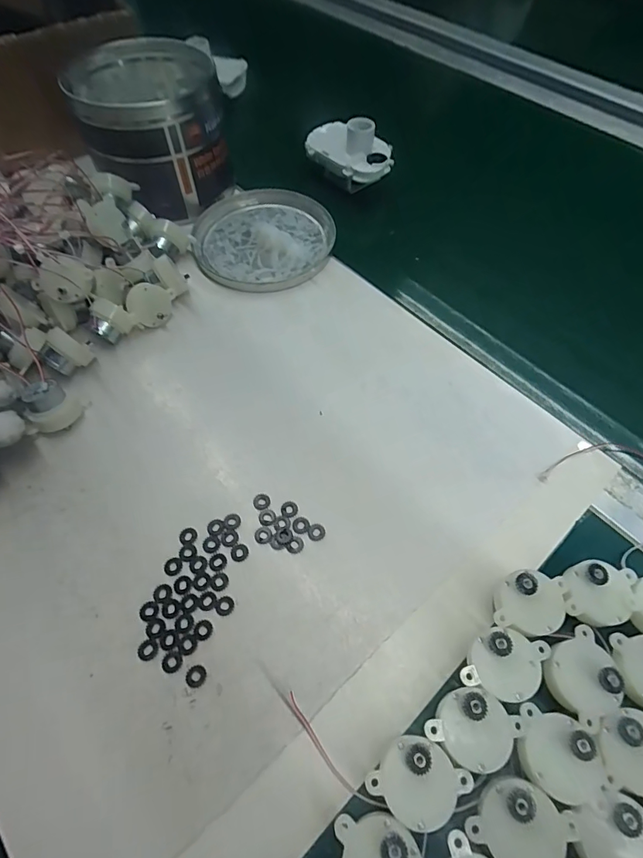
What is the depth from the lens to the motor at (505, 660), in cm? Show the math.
Edges: (468, 652), (542, 679)
Real size parallel to the image plane ≈ 4.0 cm
Size in pixels = √((542 − 468)² + (679 − 652)²) = 79 px
Focal length ≈ 430 px
Depth = focal length × real size ÷ size in pixels = 430 × 4.0 ÷ 79 = 21.8 cm
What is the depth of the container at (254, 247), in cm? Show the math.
Edges: (191, 241), (335, 240)
Real size parallel to the image plane ≈ 13.6 cm
Size in pixels = √((335 − 191)² + (241 − 240)²) = 144 px
Depth = focal length × real size ÷ size in pixels = 430 × 13.6 ÷ 144 = 40.6 cm
